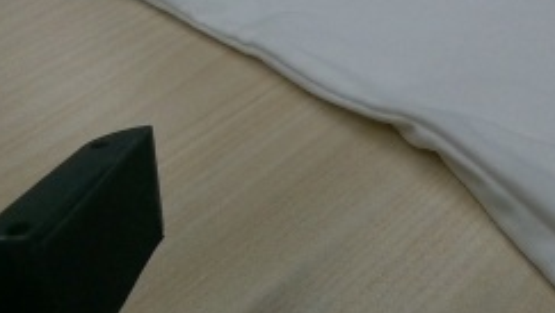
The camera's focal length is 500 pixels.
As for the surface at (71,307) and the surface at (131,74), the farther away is the surface at (131,74).
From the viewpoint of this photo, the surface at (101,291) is 3 inches away.
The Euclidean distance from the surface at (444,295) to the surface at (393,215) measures 1 inch.
